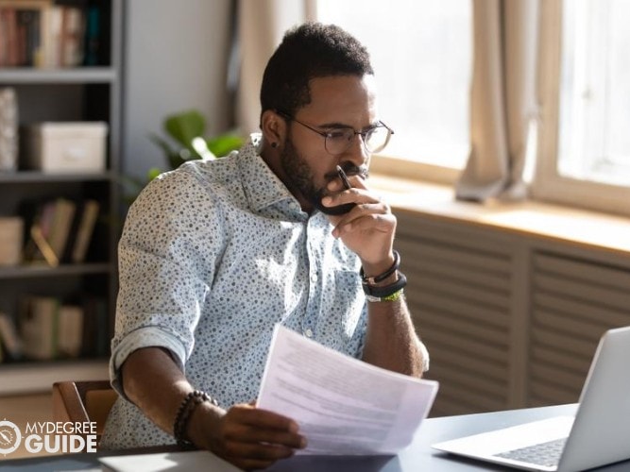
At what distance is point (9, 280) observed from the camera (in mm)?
4837

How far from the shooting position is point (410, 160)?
4640mm

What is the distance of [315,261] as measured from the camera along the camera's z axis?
2.21 metres

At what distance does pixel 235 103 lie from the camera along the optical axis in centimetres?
505

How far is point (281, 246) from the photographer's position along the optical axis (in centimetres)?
217

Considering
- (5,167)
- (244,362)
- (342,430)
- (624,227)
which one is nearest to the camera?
(342,430)

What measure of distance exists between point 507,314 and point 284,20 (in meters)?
1.67

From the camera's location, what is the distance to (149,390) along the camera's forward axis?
1754 millimetres

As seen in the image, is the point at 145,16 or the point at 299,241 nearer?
the point at 299,241

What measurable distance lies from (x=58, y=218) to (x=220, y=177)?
2.66 metres

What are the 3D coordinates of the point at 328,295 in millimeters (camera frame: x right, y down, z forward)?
(24, 105, 2217)

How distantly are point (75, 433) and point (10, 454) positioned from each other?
1.94 metres

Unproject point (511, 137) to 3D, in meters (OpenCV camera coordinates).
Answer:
(0.64, -0.32, 4.05)

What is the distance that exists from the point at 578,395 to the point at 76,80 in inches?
86.6

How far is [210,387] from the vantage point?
209 centimetres

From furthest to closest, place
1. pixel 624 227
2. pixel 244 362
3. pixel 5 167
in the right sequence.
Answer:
1. pixel 5 167
2. pixel 624 227
3. pixel 244 362

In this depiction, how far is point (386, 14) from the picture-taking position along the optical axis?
188 inches

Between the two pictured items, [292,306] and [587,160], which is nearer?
[292,306]

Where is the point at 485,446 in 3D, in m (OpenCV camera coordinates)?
(0.24, 0.30, 1.74)

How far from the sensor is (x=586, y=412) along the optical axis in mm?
1556

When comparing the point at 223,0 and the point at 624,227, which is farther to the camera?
the point at 223,0

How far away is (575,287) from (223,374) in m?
1.67

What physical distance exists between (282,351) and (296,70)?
81 centimetres
